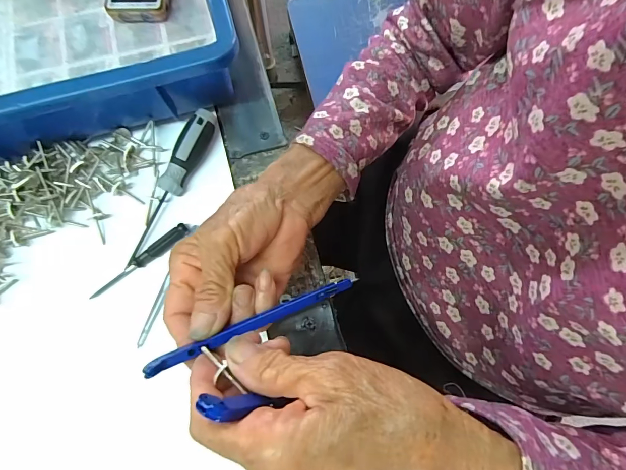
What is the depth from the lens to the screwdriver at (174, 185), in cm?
30.2
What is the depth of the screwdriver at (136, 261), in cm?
29.3
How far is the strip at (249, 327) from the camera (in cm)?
19.7
